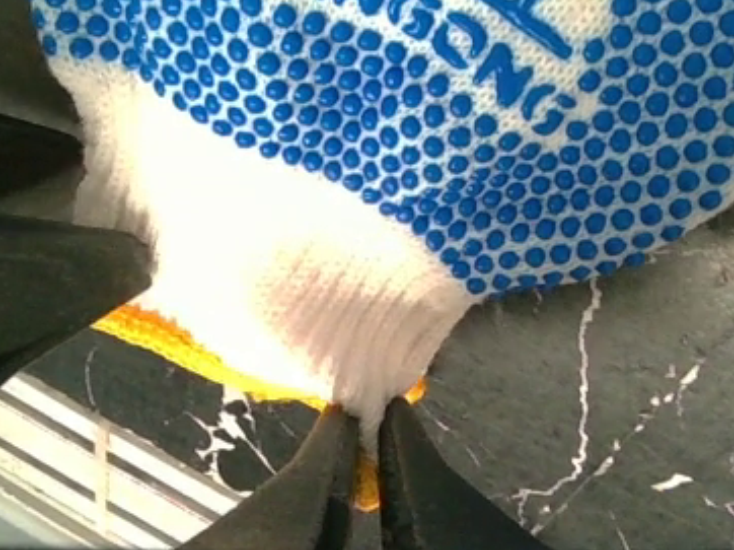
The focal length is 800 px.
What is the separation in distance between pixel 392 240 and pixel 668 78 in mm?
48

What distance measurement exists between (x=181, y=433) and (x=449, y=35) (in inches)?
6.06

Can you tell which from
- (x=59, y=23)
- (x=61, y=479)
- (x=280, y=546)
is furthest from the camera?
(x=61, y=479)

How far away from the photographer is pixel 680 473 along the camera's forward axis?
0.16 meters

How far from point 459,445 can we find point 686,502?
0.05 metres

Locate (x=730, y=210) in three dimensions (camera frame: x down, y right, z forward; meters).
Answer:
(-0.010, 0.058, 0.125)

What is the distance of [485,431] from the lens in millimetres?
176

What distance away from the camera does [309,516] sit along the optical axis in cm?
8.7

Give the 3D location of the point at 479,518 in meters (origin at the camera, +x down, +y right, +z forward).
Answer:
(0.027, 0.012, 0.086)

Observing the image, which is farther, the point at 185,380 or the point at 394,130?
the point at 185,380

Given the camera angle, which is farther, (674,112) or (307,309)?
(307,309)

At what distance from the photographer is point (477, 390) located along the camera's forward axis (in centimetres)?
17.0

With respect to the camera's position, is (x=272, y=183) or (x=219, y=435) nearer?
(x=272, y=183)

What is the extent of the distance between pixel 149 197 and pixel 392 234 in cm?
4.4

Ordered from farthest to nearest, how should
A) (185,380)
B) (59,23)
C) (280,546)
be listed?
(185,380) → (59,23) → (280,546)

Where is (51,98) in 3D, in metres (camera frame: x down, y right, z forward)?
(-0.037, -0.066, 0.171)

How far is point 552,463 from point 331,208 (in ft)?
0.27

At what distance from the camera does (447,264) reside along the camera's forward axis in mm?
129

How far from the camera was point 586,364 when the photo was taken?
154 mm

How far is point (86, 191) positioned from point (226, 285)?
0.102 feet

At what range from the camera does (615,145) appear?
11.2cm

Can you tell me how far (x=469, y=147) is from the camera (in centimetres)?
11.8

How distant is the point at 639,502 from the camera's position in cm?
17.0
